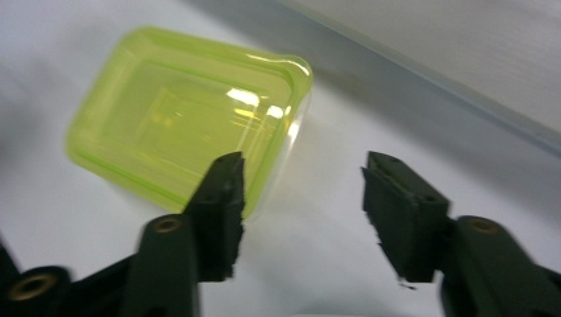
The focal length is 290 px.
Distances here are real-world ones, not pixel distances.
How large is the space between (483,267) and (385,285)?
137 mm

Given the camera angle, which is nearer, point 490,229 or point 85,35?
point 490,229

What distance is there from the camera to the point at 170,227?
0.221 ft

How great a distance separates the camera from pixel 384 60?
0.706 ft

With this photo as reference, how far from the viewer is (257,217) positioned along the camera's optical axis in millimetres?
205

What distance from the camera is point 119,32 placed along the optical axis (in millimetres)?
287

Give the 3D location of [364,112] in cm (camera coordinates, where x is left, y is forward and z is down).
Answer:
(-6.1, 20.8, -3.3)

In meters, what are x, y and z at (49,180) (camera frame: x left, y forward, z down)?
(0.206, 0.255, 0.020)

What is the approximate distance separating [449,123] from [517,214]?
67 mm

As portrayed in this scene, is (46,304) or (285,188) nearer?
(46,304)

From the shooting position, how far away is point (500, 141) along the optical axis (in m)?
0.182

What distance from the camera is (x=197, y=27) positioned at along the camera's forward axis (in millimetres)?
266

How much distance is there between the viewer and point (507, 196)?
0.173 meters

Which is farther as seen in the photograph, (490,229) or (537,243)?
(537,243)

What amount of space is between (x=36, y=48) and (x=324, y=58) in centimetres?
31.2

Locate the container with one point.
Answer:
(188, 112)

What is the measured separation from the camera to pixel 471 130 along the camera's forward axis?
188 mm

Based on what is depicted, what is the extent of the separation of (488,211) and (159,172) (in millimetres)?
226
